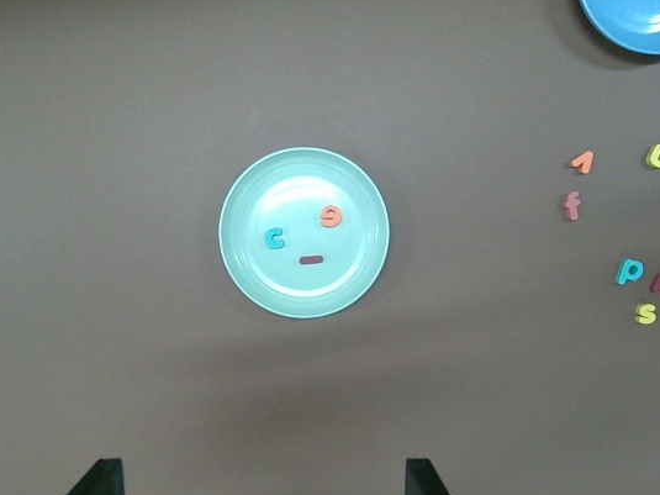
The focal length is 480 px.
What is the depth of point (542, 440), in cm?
60.6
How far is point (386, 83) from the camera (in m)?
0.554
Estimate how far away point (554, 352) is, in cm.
59.1
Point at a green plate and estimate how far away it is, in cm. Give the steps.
Pixel: (305, 217)
Edges: (220, 233), (389, 233)
Apparent span = 389 − 220 = 169 px
Real span ≈ 19.6 cm
Distance from the camera = focal length × real span / apparent span = 480 × 19.6 / 169 = 55.7 cm
